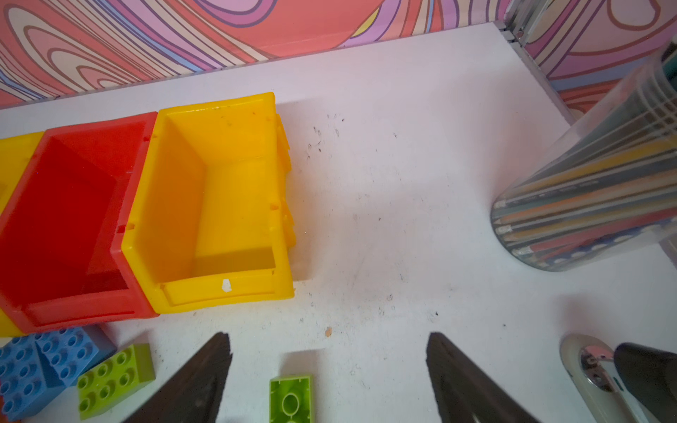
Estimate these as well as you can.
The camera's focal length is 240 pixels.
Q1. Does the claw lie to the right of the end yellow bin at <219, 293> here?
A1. Yes.

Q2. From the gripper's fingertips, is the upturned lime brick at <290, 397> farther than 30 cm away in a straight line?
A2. No.

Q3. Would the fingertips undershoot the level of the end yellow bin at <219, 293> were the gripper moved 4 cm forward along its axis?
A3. Yes.

